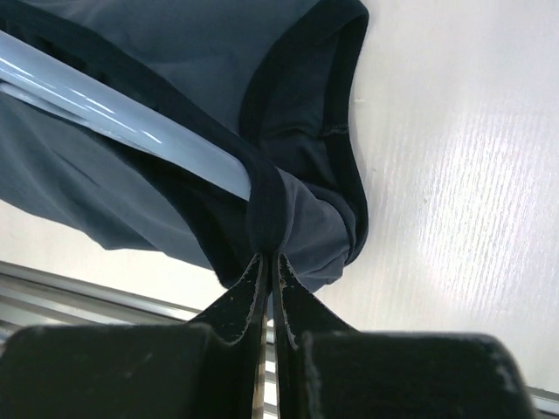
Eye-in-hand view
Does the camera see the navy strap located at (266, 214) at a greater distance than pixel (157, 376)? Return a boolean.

True

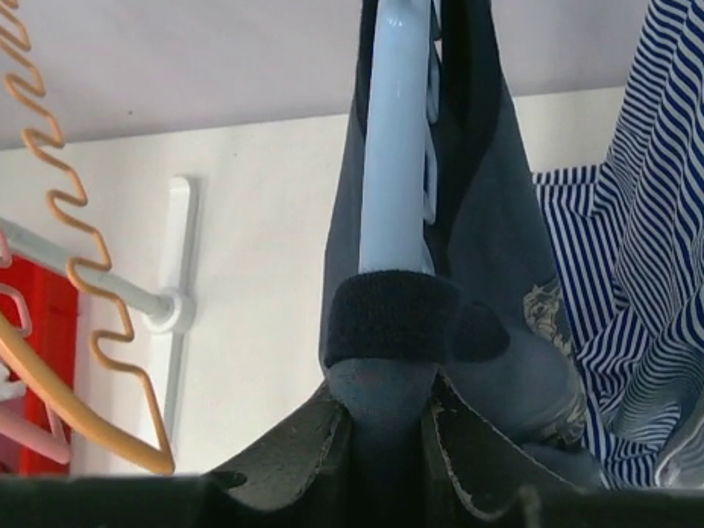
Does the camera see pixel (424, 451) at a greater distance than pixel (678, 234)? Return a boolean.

False

